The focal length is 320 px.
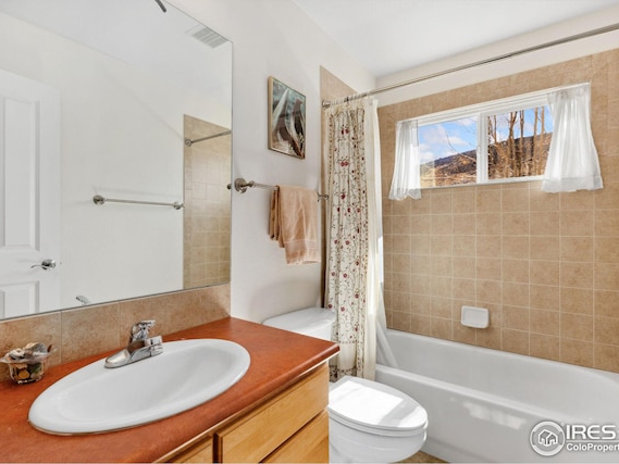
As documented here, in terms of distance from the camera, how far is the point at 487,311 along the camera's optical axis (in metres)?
2.25

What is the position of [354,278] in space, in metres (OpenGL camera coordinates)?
(0.29, -0.30, -2.00)

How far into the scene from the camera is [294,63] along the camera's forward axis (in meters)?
1.89

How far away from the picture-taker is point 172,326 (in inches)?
47.3

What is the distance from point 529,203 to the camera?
2.12 m

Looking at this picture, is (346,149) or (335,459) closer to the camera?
(335,459)

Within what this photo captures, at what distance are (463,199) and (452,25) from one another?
1172 mm

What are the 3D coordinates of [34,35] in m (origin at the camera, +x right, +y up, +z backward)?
(-0.77, 0.55, -0.90)

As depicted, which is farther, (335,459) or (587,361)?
(587,361)

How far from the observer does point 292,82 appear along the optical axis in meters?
1.87

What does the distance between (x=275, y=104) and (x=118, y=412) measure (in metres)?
1.51

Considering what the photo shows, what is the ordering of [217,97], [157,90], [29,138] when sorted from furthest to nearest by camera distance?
[217,97] > [157,90] > [29,138]

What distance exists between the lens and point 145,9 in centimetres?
118

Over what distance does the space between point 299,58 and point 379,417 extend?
6.57ft

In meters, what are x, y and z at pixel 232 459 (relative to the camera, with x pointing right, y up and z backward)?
(-0.17, -0.51, -0.70)

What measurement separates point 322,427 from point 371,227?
3.89 feet

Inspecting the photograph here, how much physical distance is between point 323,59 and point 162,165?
147 centimetres

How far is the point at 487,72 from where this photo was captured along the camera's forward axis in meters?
2.26

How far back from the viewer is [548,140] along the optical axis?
214 centimetres

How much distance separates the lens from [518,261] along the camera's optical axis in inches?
85.1

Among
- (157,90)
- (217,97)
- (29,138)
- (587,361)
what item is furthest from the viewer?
(587,361)

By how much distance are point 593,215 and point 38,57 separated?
109 inches

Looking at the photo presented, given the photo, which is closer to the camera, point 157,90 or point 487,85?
point 157,90
